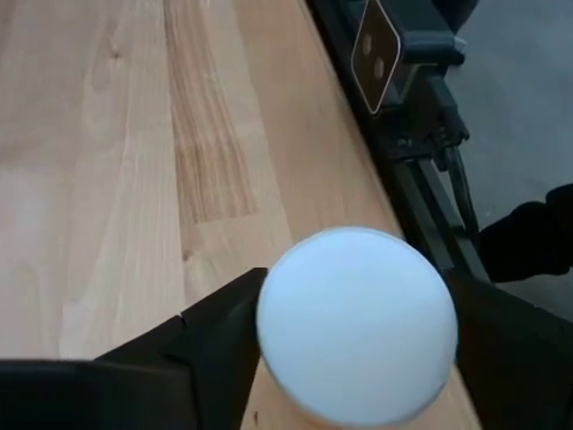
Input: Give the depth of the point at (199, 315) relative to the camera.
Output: 7.6 centimetres
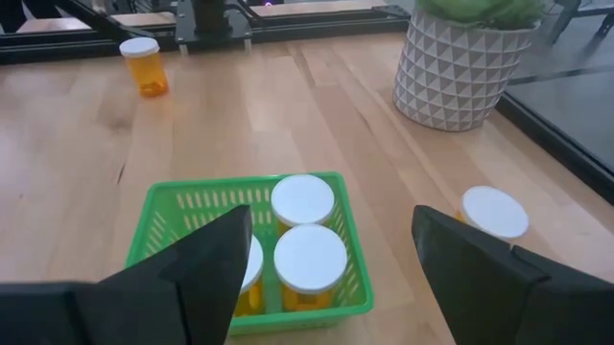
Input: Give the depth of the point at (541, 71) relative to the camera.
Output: 250.4 centimetres
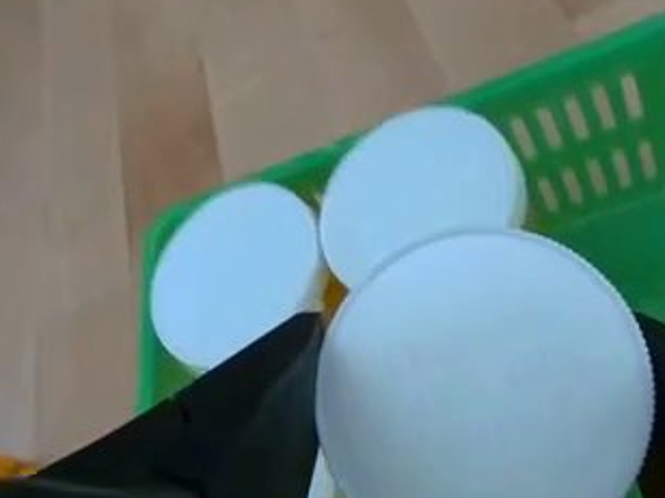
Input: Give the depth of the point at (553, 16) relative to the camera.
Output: 23.1 centimetres
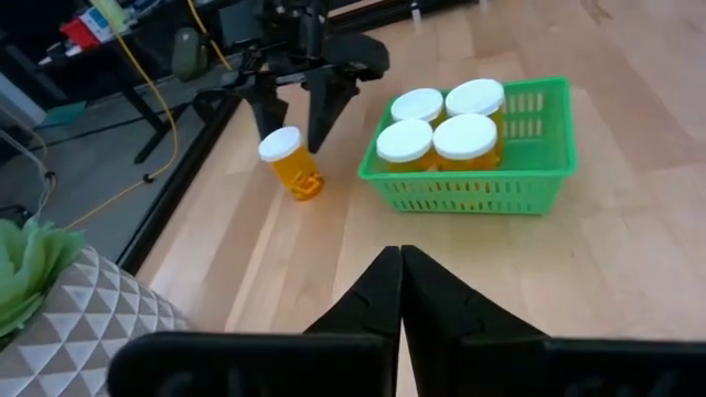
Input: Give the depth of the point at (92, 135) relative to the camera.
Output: 333.5 centimetres
